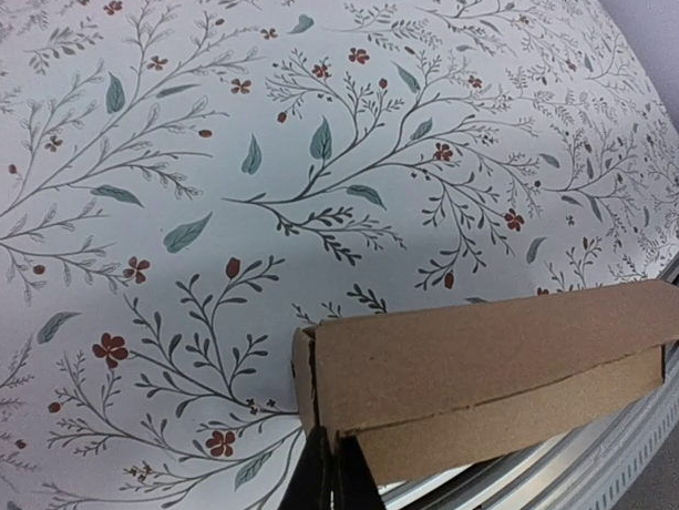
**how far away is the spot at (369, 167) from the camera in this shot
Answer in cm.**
23.6 centimetres

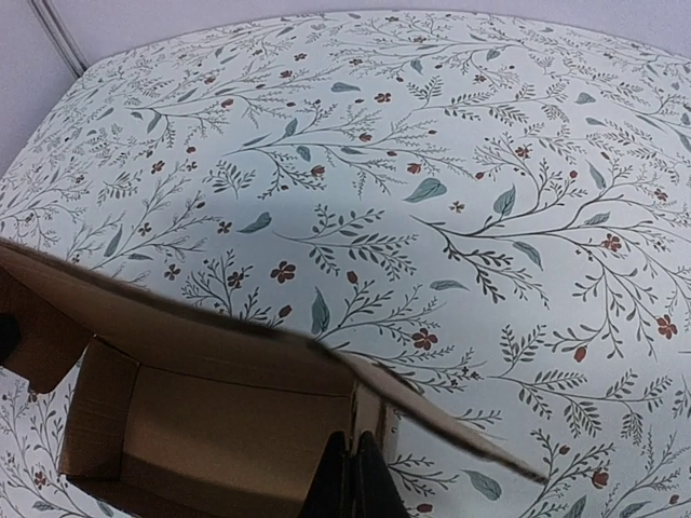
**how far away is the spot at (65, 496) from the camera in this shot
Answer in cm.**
17.9 centimetres

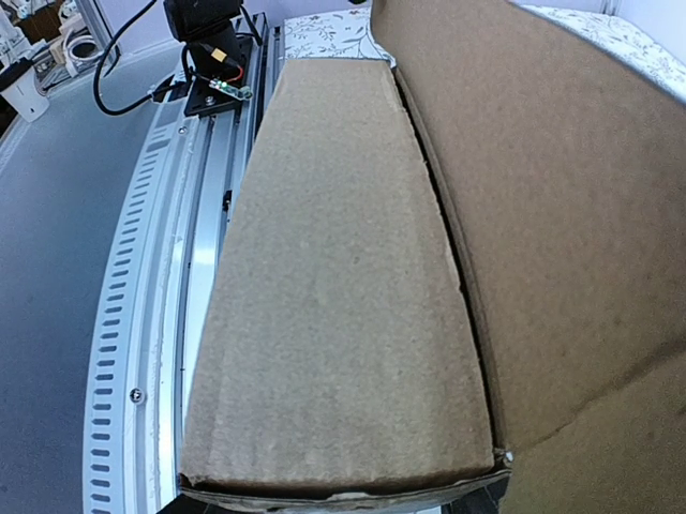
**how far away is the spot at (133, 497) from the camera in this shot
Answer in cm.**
17.1 centimetres

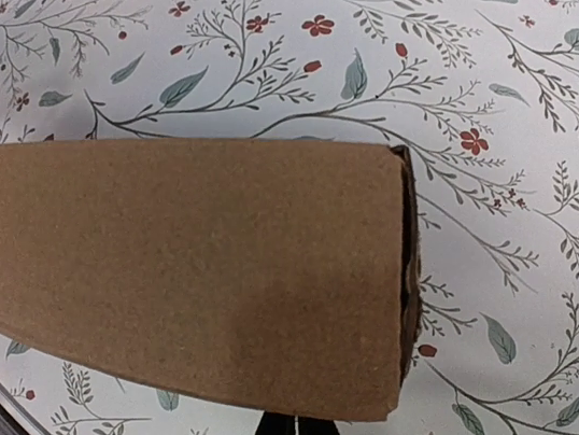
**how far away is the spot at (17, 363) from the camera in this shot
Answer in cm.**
16.6 centimetres

